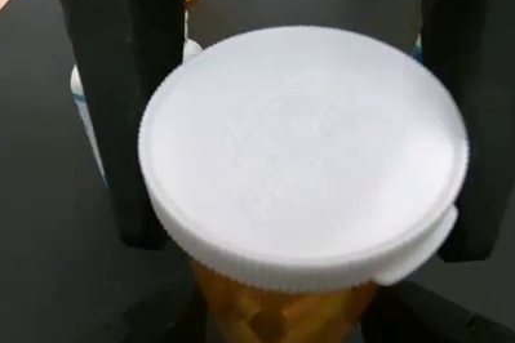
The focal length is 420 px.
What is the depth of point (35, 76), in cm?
26.1
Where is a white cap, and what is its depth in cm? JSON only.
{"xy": [305, 137], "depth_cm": 6.1}
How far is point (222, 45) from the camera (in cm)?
7.2
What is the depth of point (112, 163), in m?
0.079
